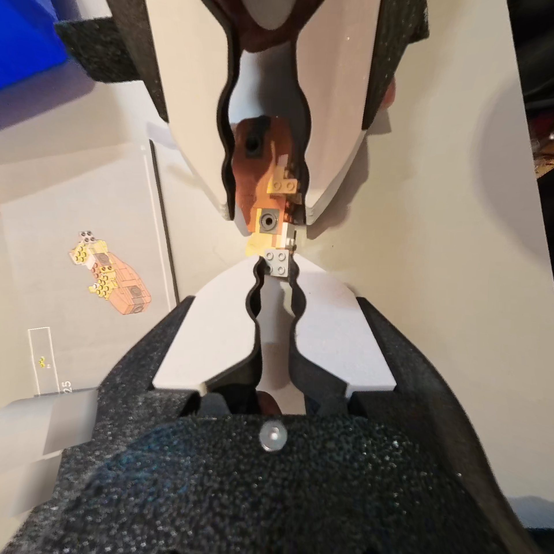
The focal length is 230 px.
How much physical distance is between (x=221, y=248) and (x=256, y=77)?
0.418ft

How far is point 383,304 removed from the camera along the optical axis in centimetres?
17.4

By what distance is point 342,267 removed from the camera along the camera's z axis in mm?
174

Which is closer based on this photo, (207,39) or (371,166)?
(207,39)

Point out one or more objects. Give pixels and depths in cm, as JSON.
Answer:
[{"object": "booklet", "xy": [90, 224], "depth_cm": 17.8}, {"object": "grey plate", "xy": [277, 262], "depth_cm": 13.9}]

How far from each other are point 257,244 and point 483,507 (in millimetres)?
141

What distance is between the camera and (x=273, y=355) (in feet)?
0.588

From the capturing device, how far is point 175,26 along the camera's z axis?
3.09 inches

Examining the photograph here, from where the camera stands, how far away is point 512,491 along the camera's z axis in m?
0.175

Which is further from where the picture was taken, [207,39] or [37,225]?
[37,225]

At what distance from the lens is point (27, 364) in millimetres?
186

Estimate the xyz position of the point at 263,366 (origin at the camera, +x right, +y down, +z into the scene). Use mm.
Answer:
(-11, 69, 180)

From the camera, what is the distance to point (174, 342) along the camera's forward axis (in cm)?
7.4

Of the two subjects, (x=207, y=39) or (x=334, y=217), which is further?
(x=334, y=217)

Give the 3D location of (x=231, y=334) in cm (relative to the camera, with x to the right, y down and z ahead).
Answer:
(-1.5, 1.9, 7.7)

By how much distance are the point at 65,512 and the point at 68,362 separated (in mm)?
195

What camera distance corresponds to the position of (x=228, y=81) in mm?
88

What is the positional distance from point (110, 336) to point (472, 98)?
0.318m
